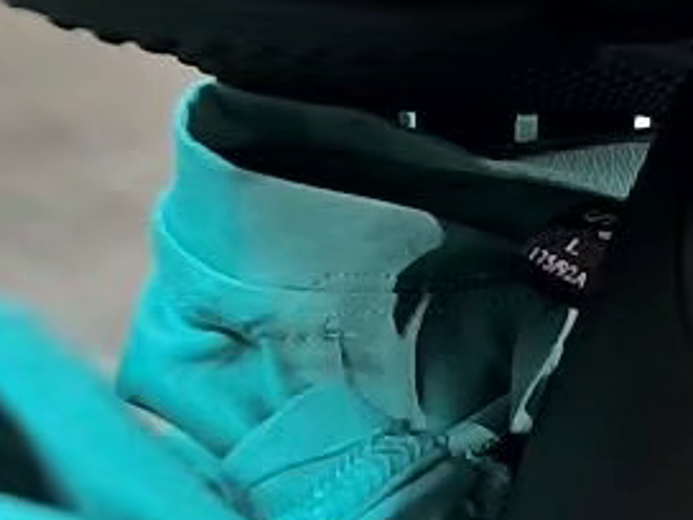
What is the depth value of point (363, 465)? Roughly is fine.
11 centimetres

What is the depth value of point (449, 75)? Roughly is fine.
8 centimetres

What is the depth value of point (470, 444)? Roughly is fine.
11 centimetres

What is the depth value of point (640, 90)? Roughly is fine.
7 centimetres

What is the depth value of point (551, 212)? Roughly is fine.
10 centimetres

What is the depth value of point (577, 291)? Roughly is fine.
9 centimetres

